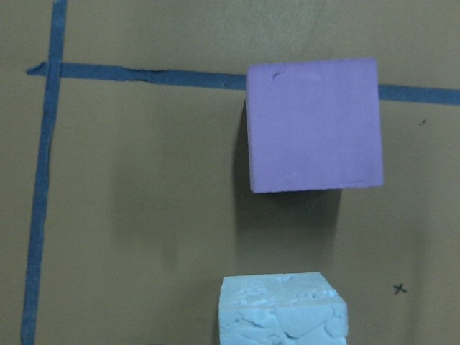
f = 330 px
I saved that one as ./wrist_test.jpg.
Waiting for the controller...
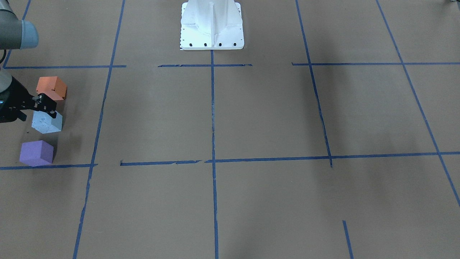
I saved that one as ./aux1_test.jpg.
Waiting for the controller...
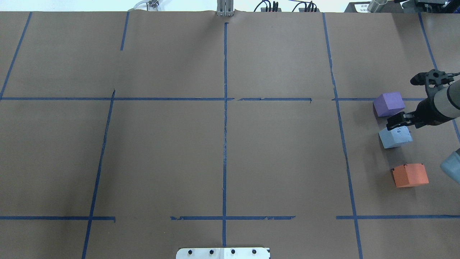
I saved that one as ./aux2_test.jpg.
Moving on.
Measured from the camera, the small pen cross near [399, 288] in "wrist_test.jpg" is 20.6 cm away.
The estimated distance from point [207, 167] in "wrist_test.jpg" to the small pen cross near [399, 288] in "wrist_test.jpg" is 14.1 cm.
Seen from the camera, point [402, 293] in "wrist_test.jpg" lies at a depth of 20.6 cm.
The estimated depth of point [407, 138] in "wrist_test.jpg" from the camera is 20.8 cm.
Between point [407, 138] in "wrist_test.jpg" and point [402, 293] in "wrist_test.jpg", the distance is 9.6 cm.
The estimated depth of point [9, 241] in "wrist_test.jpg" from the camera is 21.1 cm.
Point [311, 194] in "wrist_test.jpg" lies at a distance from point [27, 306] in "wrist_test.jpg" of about 19.3 cm.
